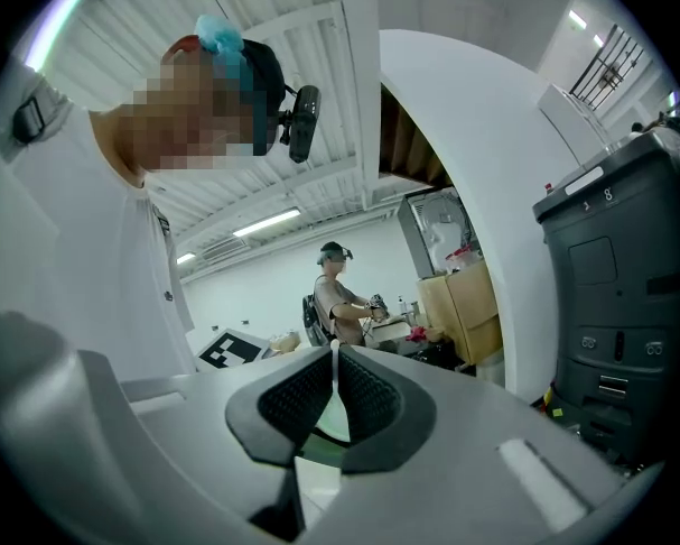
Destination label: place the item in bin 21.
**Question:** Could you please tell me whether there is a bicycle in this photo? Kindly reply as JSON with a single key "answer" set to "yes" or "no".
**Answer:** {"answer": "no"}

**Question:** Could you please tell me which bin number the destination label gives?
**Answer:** Bin 21

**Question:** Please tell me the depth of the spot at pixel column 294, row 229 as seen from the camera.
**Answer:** 3.36 m

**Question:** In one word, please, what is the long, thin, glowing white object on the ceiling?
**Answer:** Light

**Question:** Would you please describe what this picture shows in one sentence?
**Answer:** A fisheye view over a gripper's black ridged fingers shows a person in a white shirt with a head-mounted camera close by, another person working at a cluttered table in the background, and a large dark storage case on the right.

